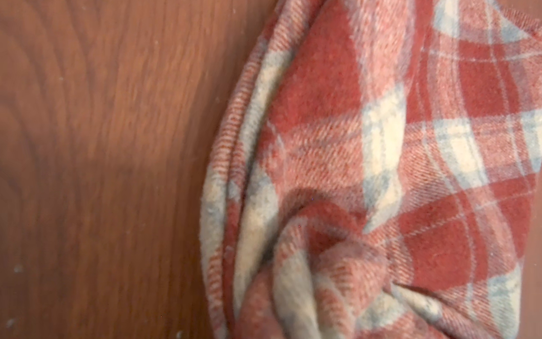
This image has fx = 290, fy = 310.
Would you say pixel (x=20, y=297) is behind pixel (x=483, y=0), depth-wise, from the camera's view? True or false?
false
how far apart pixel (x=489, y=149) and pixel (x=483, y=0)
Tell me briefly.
Going straight from pixel (x=489, y=149) to pixel (x=483, y=0) covers 0.094 m.
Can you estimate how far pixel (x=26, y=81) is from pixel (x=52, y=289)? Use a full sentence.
The vector from pixel (x=52, y=289) to pixel (x=26, y=81) has a length of 0.059 m.
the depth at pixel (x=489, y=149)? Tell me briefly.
Pixel (x=489, y=149) has a depth from the camera of 0.177 m.
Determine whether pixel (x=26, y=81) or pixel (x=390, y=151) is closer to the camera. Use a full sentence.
Comparing how far pixel (x=26, y=81) and pixel (x=390, y=151) are from the camera, the nearer is pixel (x=26, y=81).
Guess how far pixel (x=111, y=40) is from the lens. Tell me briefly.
The camera is separated from pixel (x=111, y=40) by 0.104 m.
